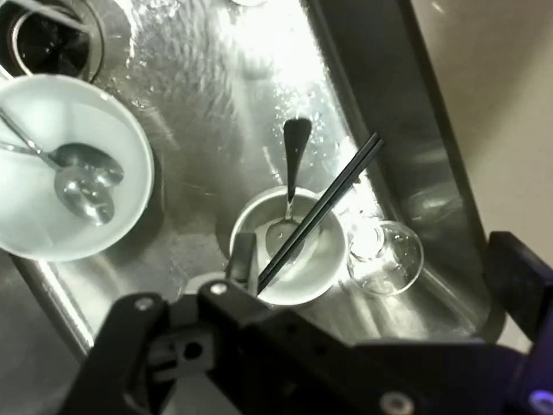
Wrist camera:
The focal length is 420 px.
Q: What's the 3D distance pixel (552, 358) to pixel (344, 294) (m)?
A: about 0.40 m
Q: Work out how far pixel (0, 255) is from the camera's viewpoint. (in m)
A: about 0.43 m
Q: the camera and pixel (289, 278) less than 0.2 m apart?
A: no
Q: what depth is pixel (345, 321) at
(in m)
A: about 0.48 m
